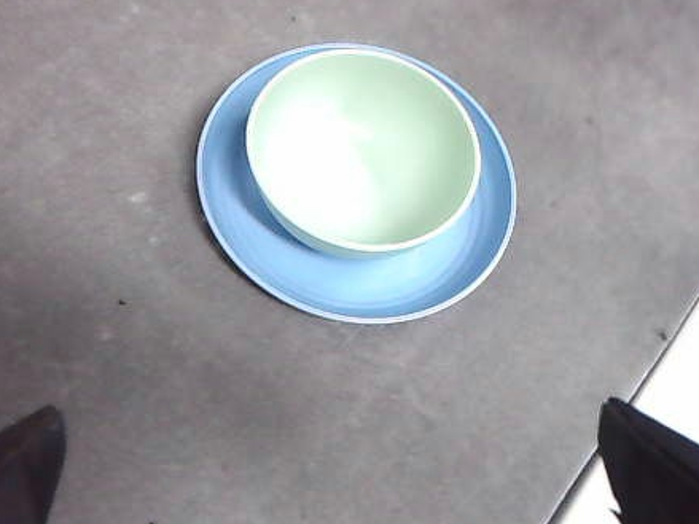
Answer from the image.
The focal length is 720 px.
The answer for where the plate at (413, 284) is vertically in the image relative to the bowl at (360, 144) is down.
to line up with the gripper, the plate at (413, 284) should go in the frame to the left.
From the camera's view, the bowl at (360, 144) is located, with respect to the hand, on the right.
